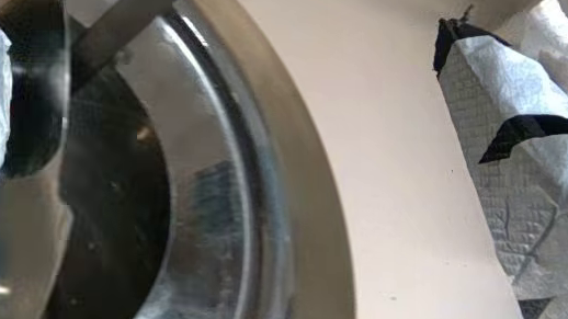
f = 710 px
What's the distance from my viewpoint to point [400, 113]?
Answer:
About 376 mm
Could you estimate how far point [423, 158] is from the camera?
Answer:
About 374 mm
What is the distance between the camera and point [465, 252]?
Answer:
About 367 mm
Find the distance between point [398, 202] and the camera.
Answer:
About 352 mm
